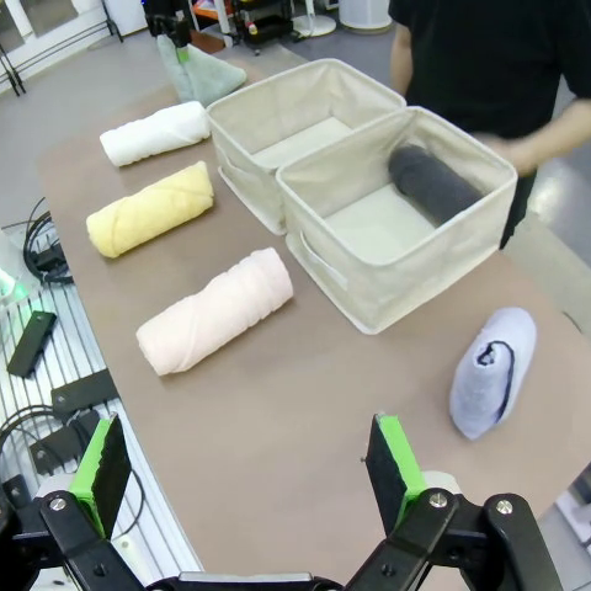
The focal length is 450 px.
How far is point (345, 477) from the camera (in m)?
0.492
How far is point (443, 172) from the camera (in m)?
0.614
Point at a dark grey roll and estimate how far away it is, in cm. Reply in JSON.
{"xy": [422, 177], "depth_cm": 62.6}
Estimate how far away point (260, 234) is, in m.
0.717
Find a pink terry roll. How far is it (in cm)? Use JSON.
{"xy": [197, 325], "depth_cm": 56.5}
